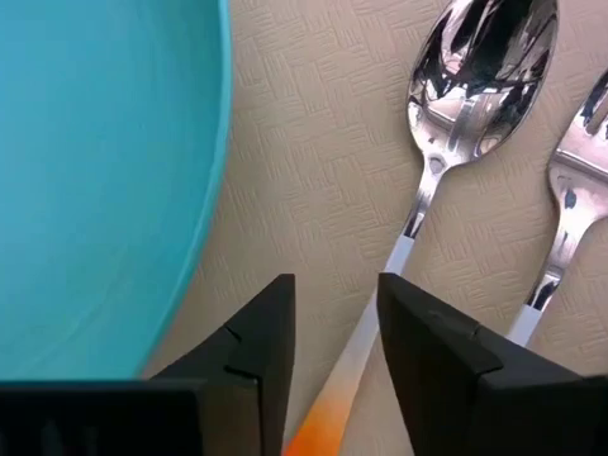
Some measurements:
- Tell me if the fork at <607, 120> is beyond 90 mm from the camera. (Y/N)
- Y
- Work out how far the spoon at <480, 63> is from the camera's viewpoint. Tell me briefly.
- 115 mm, roughly.
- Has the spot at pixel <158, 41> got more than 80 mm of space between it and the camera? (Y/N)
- Y
